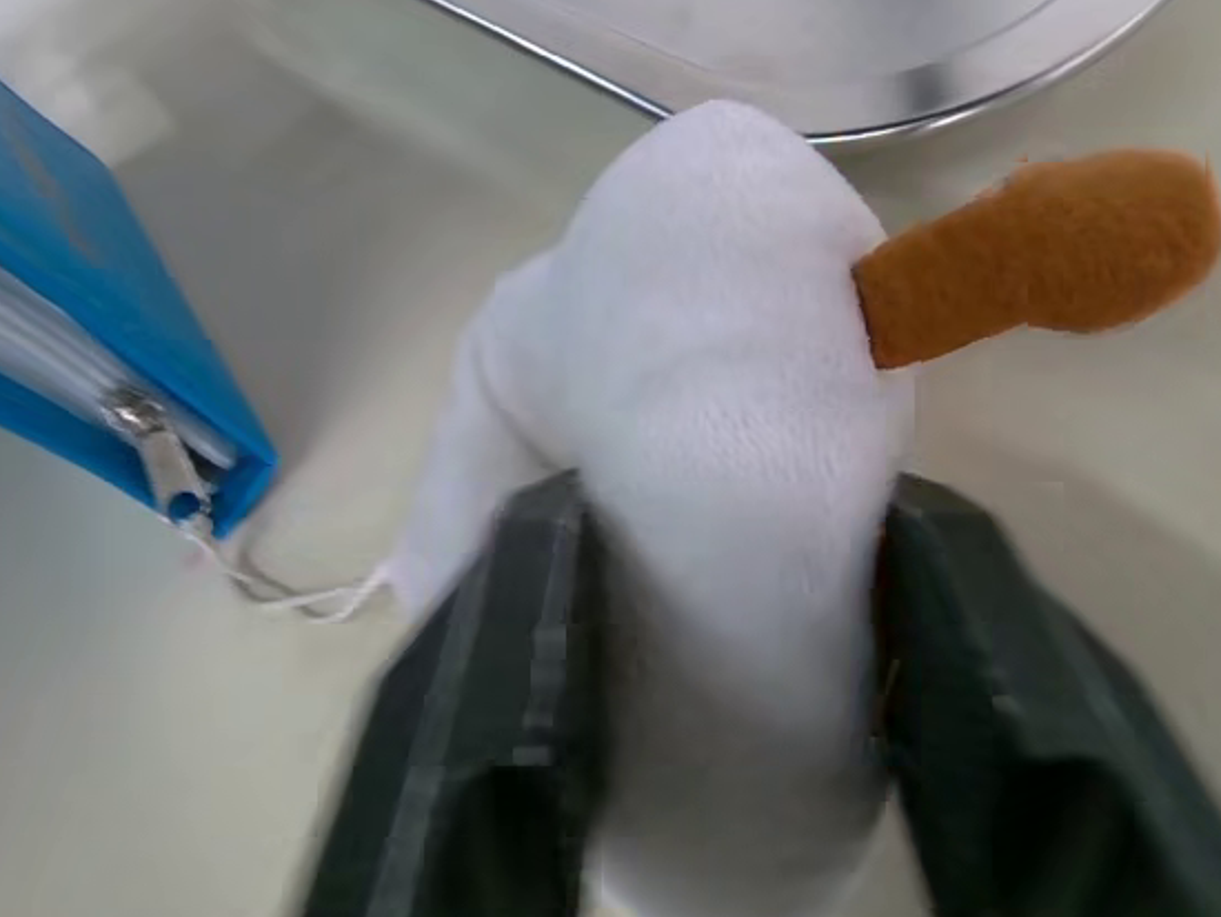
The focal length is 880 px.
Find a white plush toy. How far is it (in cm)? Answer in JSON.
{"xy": [704, 380], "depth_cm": 7.7}
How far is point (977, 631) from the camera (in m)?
0.062
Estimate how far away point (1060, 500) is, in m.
0.105
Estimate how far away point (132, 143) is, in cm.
25.9
